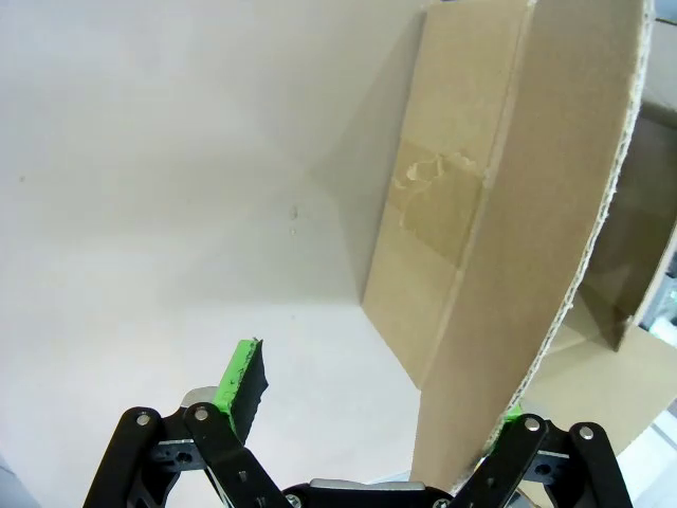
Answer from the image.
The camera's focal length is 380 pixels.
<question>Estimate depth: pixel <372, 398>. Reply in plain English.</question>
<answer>Looks like 402 millimetres.</answer>
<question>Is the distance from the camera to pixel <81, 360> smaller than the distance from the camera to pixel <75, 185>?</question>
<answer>No.</answer>
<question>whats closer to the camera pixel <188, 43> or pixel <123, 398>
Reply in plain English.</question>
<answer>It looks like pixel <188, 43> is nearer.</answer>
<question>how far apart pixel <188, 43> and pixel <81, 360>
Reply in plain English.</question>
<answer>Close to 242 millimetres.</answer>
